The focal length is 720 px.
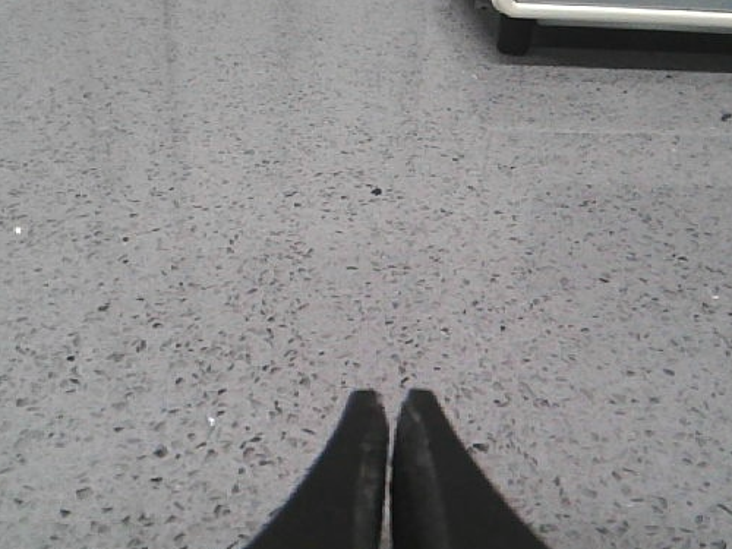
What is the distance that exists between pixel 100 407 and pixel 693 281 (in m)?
0.174

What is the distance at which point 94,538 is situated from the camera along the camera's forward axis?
15.0 cm

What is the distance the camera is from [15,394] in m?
0.177

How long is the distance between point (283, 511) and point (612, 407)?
12.4cm

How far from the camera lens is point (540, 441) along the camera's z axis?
0.565 feet

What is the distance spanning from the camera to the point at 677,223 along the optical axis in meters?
0.249

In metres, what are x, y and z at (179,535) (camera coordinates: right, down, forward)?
(-0.037, 0.052, 0.150)

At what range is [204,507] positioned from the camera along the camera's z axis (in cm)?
15.6

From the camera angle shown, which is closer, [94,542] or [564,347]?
[94,542]

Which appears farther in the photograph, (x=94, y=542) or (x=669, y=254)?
(x=669, y=254)

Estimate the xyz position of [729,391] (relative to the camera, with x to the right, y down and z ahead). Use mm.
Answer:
(94, 30, 187)

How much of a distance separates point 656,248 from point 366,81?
0.536ft

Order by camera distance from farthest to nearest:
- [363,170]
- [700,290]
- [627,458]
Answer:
[363,170], [700,290], [627,458]

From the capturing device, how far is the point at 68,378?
0.597 feet

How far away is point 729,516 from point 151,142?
226mm

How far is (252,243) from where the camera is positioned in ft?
0.754

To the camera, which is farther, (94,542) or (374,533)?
(94,542)

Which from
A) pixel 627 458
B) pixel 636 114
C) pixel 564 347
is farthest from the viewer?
pixel 636 114

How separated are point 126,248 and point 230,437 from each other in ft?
0.272

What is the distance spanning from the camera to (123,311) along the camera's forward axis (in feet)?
0.663

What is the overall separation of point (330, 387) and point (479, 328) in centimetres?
4.7

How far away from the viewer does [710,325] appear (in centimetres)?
20.6

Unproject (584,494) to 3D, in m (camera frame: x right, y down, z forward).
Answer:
(0.048, 0.048, 0.161)
